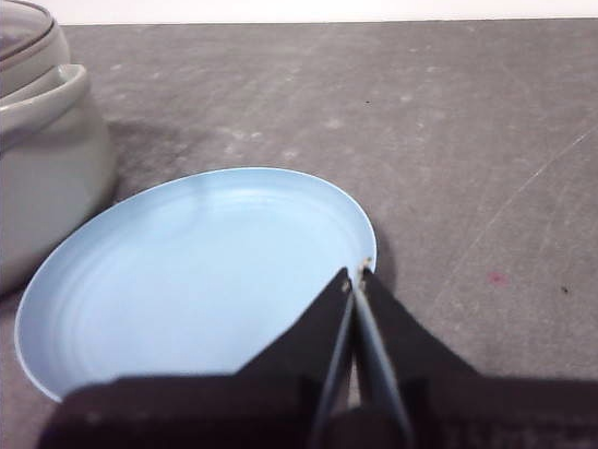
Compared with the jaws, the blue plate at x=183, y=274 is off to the left.
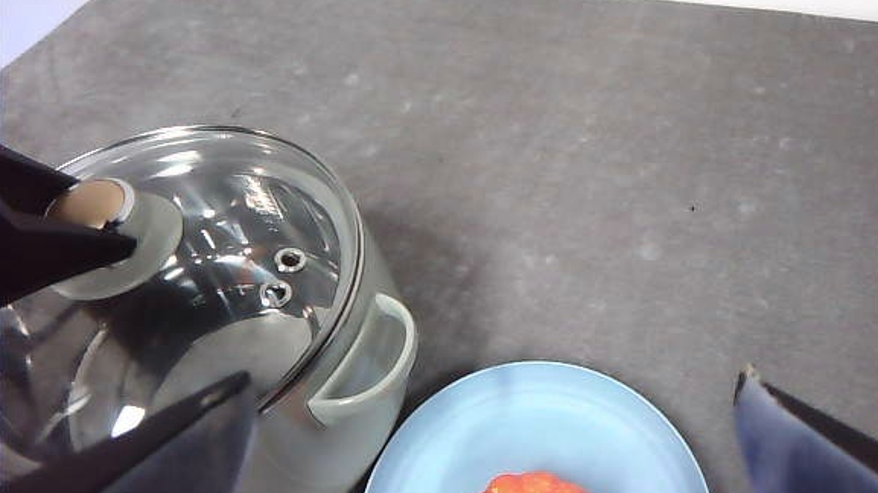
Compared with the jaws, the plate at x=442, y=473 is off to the left.
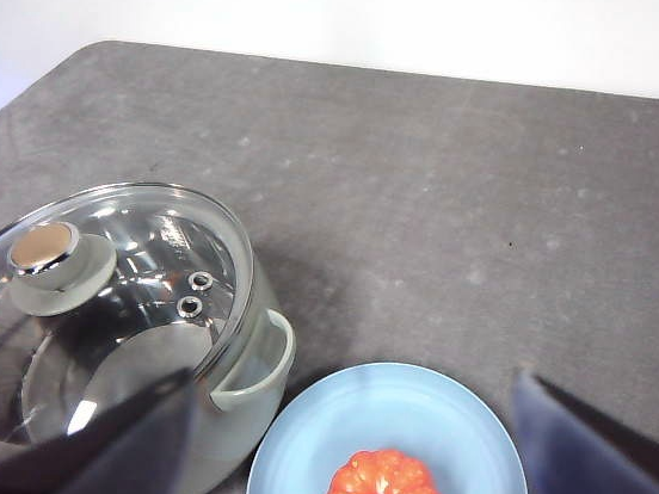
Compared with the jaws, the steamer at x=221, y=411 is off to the left.
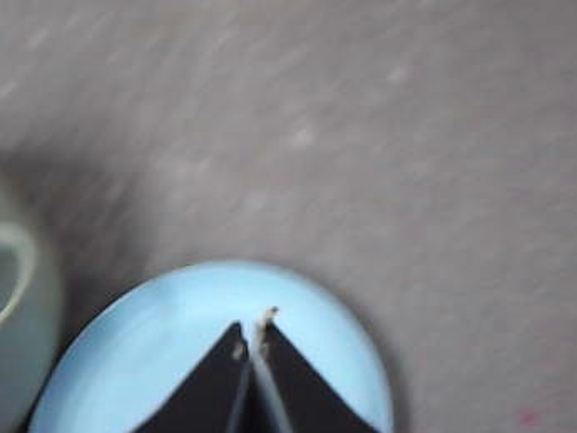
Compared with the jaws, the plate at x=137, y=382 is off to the left.
